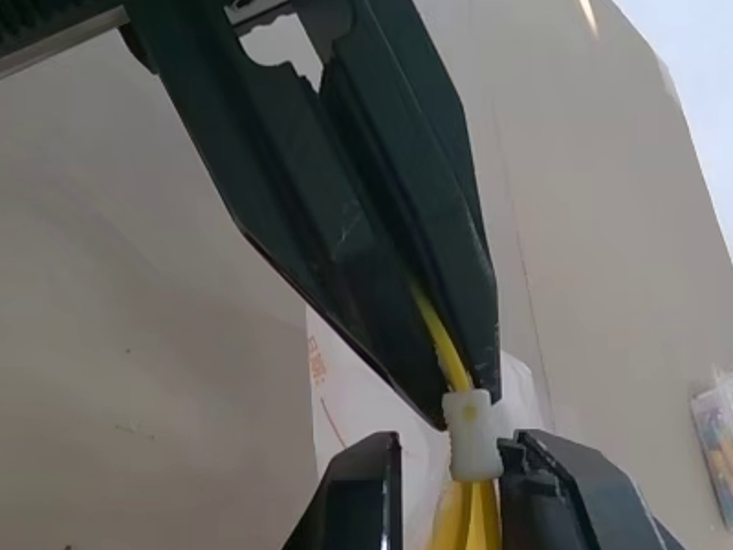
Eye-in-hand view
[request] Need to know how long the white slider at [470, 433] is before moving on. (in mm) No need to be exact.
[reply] 11 millimeters
